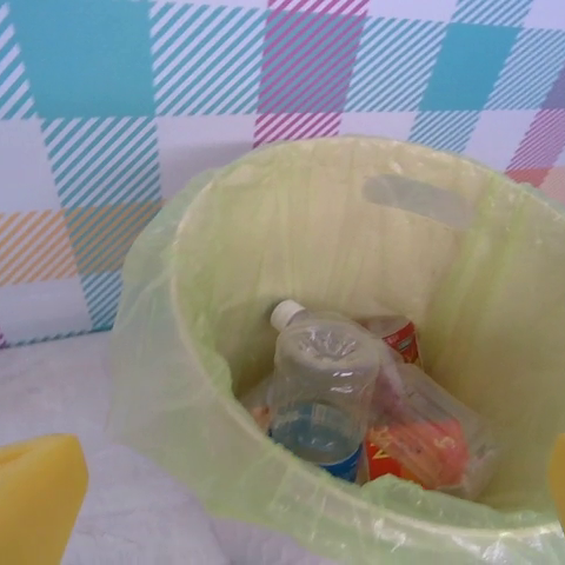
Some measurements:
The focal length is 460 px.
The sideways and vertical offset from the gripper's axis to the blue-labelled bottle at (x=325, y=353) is 0.008 metres right and 0.100 metres down.
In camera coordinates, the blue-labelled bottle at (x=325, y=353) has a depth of 0.300 metres.
